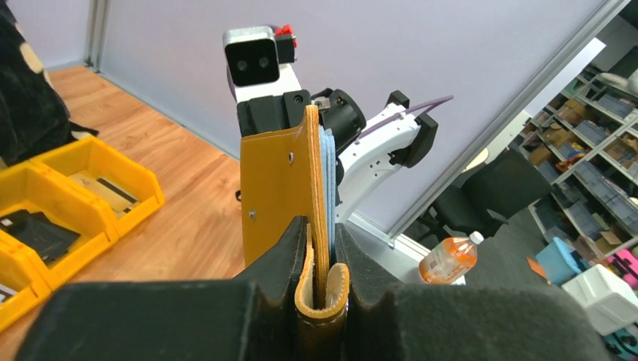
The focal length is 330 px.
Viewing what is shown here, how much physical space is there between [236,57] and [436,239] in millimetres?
2705

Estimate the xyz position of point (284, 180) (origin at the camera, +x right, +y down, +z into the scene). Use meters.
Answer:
(-0.020, -0.001, 0.161)

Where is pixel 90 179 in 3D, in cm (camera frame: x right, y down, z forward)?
(-45.4, -0.9, 62.3)

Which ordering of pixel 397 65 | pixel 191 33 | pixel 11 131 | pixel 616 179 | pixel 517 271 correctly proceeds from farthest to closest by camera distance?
pixel 616 179 > pixel 517 271 > pixel 191 33 > pixel 397 65 > pixel 11 131

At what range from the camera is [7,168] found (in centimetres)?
49.8

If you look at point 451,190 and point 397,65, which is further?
point 451,190

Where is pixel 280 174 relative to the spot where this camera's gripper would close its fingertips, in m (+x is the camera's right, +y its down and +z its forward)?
(-0.022, -0.023, 0.015)

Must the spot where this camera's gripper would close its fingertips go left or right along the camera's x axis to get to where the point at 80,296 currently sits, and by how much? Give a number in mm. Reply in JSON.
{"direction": "left", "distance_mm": 25}

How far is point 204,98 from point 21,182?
1.640ft

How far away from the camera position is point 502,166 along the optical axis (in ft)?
8.453

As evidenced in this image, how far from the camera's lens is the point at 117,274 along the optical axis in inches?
20.99

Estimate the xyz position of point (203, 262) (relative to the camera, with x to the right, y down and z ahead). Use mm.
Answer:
(-236, 154, 629)

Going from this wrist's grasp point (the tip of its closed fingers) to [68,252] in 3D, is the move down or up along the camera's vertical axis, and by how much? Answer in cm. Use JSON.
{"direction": "down", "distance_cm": 9.0}

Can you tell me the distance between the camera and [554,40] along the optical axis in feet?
2.247

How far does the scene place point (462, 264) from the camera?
0.868 meters

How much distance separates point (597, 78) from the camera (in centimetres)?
501.0

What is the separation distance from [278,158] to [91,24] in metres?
1.002

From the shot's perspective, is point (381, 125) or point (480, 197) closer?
point (381, 125)

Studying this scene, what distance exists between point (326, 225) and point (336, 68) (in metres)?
0.755

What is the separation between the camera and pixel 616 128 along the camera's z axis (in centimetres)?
431.3

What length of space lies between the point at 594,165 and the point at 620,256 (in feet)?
4.788

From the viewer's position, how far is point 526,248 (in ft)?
12.667

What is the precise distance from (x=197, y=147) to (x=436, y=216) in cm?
206.8

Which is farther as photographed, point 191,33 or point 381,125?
point 191,33

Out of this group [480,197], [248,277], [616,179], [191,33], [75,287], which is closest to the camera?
[75,287]

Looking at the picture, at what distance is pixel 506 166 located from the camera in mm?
2548

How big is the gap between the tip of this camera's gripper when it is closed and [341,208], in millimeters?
475
